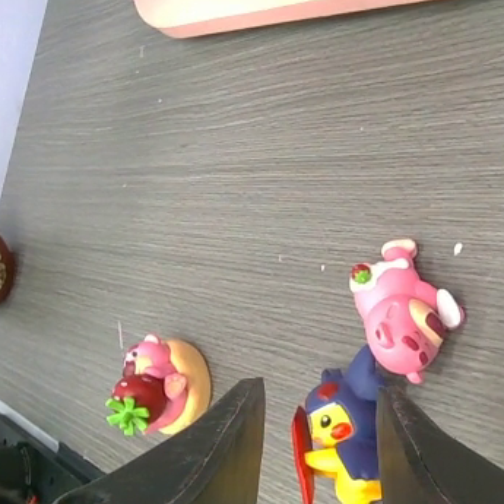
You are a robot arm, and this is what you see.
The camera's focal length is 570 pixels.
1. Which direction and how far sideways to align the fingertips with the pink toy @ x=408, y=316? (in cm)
Probably 3.6 centimeters to the right.
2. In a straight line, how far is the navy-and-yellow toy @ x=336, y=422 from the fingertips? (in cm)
I'd put it at 10.1 centimeters.
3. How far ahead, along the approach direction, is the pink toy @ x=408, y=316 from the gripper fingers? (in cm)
Around 7.5 centimeters forward.
